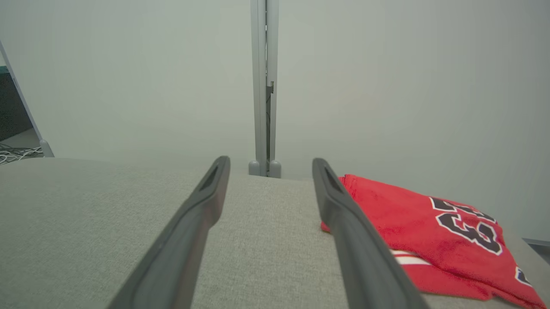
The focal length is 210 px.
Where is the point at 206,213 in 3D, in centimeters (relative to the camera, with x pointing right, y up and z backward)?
(-2.5, -2.3, -7.7)

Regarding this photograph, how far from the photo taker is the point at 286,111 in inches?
24.14

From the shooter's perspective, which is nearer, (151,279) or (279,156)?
(151,279)

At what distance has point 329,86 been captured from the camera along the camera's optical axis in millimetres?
560

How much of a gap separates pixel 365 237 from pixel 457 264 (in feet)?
0.800

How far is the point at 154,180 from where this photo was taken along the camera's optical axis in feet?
1.267

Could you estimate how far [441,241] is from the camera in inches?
8.98

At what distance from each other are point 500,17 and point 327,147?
490 millimetres

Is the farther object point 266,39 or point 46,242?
point 266,39

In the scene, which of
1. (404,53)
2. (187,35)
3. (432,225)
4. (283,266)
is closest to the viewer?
(283,266)

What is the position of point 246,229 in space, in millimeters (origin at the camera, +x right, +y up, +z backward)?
(-35, -102, -272)

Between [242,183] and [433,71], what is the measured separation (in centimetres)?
52.9

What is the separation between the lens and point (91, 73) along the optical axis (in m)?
0.669

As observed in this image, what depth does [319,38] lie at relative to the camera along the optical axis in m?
0.515

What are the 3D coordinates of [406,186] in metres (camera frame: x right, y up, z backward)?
(0.414, -0.108, -0.640)

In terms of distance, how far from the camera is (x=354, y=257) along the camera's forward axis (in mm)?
62

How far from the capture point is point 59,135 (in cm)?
82.7

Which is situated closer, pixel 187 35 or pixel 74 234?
pixel 74 234

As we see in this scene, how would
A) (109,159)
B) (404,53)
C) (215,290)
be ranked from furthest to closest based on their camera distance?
(109,159), (404,53), (215,290)

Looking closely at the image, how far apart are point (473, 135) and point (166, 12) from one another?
0.888 m

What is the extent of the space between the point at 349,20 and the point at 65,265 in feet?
2.159

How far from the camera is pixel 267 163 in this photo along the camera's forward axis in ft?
2.316

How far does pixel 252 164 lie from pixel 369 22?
499 millimetres
